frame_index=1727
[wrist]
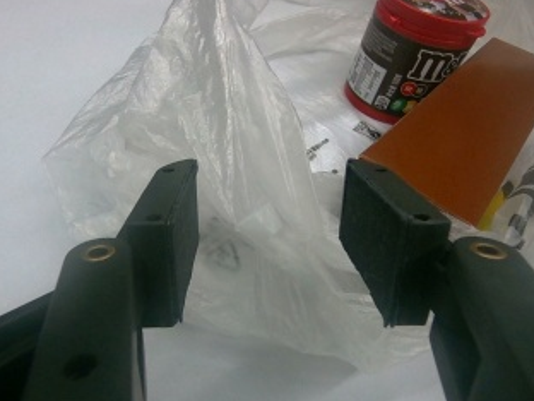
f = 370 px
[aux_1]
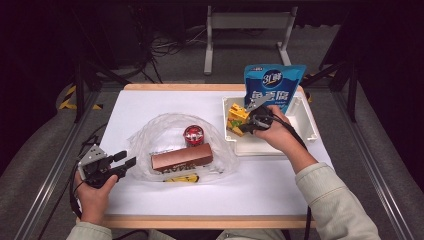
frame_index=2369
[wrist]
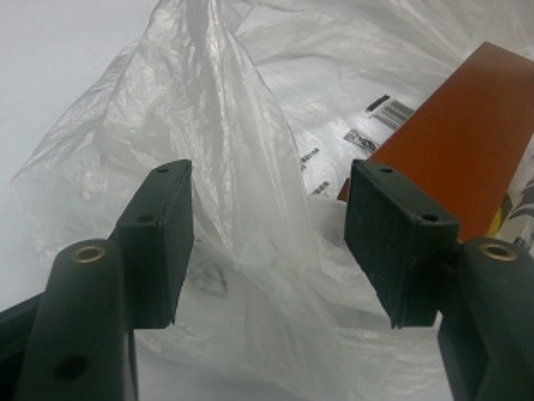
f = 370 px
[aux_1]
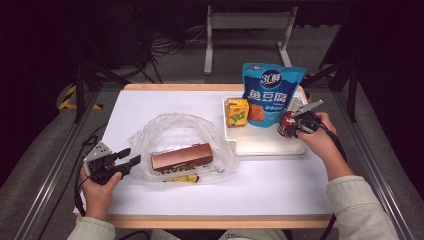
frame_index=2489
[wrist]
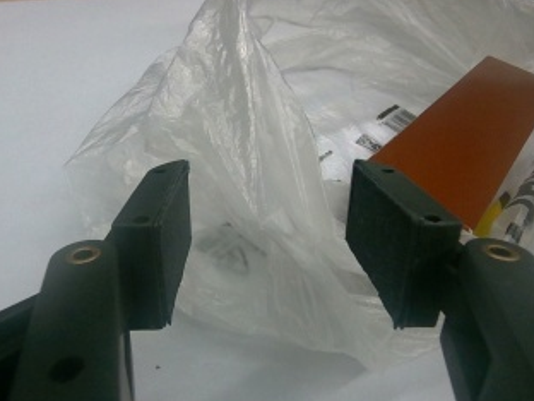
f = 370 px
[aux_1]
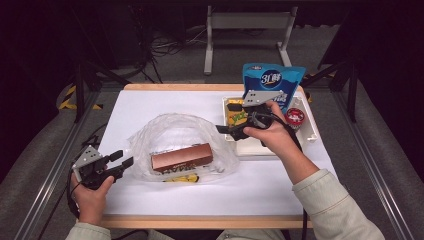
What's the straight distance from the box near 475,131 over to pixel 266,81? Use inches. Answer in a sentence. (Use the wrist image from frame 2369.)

The estimated distance from pixel 266,81 to the box near 475,131 is 5.7 inches.

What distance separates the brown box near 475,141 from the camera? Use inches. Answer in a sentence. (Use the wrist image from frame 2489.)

The camera is separated from the brown box near 475,141 by 7.2 inches.

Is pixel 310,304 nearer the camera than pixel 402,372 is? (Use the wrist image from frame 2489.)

Yes

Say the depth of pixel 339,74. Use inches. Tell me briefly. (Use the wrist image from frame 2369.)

The range from the camera to pixel 339,74 is 11.6 inches.

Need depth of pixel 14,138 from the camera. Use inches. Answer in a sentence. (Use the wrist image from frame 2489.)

From where the picture was taken, pixel 14,138 is about 8.2 inches away.

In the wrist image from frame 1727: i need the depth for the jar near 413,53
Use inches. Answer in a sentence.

The jar near 413,53 lies at roughly 8.9 inches from the camera.

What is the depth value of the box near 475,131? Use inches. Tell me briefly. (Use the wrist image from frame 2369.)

The scene depth at the box near 475,131 is 6.8 inches.

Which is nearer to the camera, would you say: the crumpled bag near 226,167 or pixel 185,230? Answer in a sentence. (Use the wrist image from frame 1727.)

Comparing the crumpled bag near 226,167 with pixel 185,230, the nearer to the camera is pixel 185,230.

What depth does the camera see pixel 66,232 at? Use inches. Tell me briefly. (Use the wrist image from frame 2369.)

The distance between the lens and pixel 66,232 is 5.8 inches.

